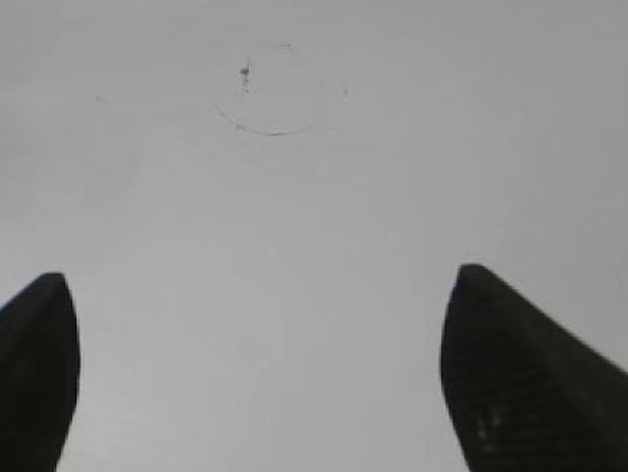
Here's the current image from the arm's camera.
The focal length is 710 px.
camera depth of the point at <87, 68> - 17.9 inches
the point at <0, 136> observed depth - 16.5 inches
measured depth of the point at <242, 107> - 17.4 inches
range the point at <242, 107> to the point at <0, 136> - 5.8 inches
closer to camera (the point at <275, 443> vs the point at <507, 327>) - the point at <507, 327>
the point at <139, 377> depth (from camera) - 13.4 inches
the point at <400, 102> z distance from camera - 17.8 inches
